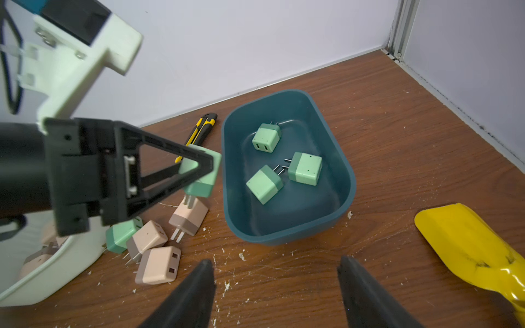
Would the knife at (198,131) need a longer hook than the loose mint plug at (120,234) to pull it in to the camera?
Yes.
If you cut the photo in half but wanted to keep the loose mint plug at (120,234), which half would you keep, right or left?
Left.
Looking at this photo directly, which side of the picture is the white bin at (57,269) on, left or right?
Left.
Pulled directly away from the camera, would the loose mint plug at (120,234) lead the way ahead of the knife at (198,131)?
No.
